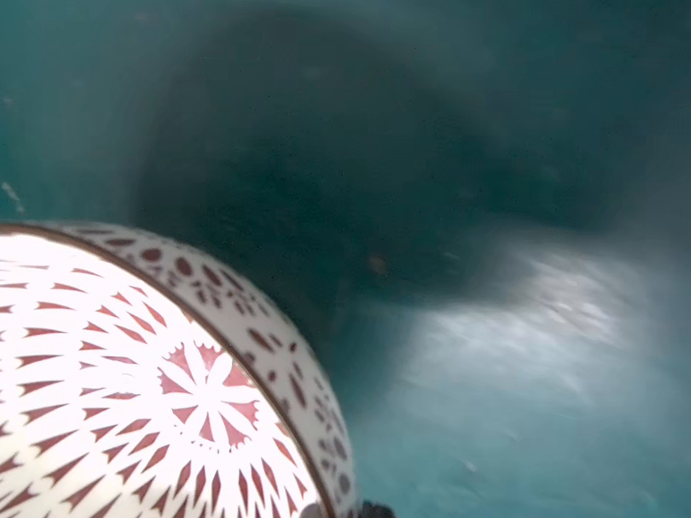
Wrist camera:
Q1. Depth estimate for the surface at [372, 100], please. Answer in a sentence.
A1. From where the picture was taken, the surface at [372, 100] is about 114 mm away.

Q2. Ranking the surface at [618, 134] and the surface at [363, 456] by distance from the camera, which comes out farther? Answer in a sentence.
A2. For the surface at [618, 134] versus the surface at [363, 456], the deeper object is the surface at [363, 456].

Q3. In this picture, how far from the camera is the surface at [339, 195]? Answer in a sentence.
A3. Measured from the camera, the surface at [339, 195] is 124 mm away.

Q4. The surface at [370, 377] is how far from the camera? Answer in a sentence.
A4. The surface at [370, 377] sits 143 mm from the camera.

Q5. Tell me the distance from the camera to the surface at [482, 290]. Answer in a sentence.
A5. The surface at [482, 290] lies at roughly 124 mm from the camera.

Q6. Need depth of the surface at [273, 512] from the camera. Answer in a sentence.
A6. By my estimate, the surface at [273, 512] is 116 mm from the camera.

